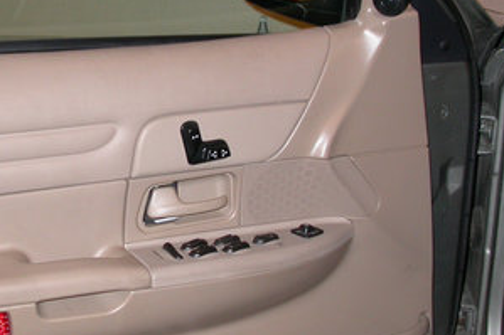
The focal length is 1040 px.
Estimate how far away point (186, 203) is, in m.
1.554
